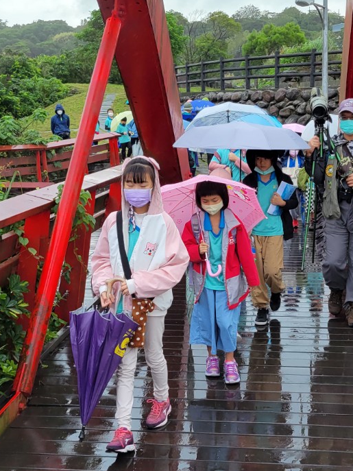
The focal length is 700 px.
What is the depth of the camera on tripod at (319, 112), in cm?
482.0
